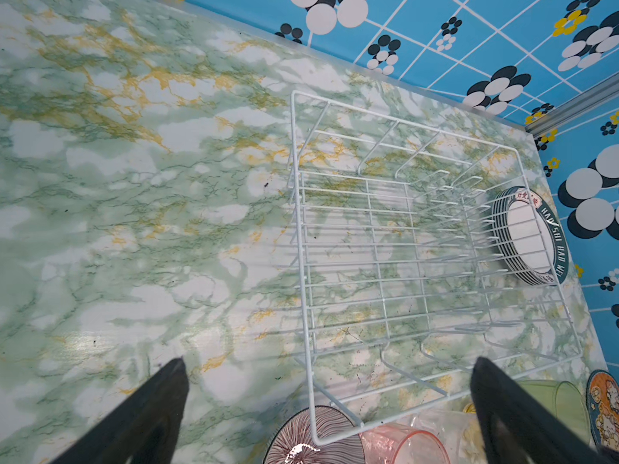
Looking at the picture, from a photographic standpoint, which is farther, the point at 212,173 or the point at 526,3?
the point at 526,3

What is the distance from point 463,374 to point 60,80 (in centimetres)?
67.0

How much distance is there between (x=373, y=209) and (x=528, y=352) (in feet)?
1.294

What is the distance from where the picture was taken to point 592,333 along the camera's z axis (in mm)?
648

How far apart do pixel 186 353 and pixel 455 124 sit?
660 millimetres

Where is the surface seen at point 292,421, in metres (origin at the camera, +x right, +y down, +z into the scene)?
(-0.016, 0.192, 0.337)

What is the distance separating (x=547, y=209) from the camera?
0.621 meters

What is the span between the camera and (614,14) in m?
0.494

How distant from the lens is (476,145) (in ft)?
2.138

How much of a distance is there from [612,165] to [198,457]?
997 mm

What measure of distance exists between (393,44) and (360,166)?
26.2 cm

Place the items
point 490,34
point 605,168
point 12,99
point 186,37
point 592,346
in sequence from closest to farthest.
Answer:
point 12,99 < point 186,37 < point 490,34 < point 592,346 < point 605,168

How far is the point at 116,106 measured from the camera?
360mm

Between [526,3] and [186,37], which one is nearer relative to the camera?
[186,37]

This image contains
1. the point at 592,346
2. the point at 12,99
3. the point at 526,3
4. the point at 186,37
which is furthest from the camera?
the point at 592,346

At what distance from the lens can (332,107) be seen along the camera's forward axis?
500 millimetres

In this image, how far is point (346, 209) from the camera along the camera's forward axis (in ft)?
1.488

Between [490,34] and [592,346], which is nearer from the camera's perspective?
[490,34]

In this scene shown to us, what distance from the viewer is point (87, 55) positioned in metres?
0.360

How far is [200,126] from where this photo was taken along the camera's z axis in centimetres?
39.6

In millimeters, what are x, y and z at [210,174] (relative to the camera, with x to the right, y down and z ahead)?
(-128, -73, 387)

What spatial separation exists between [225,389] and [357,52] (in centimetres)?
57.9

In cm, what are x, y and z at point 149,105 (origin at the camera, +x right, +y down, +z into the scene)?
(-20.5, -15.4, 37.6)
